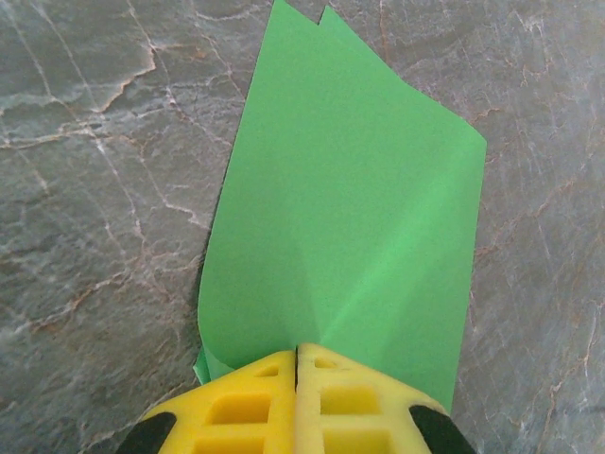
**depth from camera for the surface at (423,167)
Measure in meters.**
Around 0.132 m

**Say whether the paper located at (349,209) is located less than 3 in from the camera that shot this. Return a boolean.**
False

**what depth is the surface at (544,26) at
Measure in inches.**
Around 8.2 in

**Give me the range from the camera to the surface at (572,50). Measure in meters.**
Around 0.232 m

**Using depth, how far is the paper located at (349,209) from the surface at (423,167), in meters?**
Around 0.041 m

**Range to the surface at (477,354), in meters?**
Around 0.148 m

